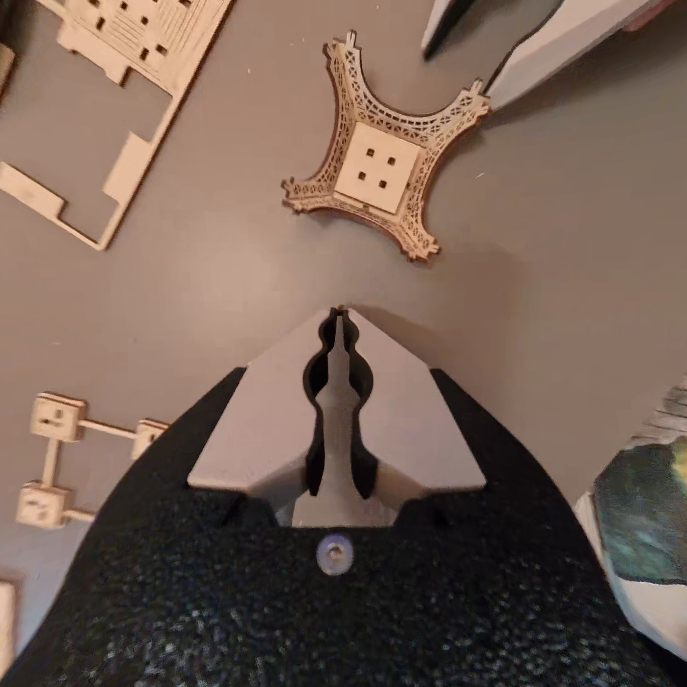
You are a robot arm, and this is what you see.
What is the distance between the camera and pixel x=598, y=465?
18.7 cm

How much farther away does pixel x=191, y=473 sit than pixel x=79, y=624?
2.2 cm

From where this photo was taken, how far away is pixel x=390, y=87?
15.3 cm

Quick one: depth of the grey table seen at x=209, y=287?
16.8 cm

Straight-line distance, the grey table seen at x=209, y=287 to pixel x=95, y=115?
10.0 cm

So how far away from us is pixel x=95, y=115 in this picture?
15.3 cm

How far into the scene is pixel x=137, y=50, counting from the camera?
14.6 cm

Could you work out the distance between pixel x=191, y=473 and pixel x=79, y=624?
2.6 cm

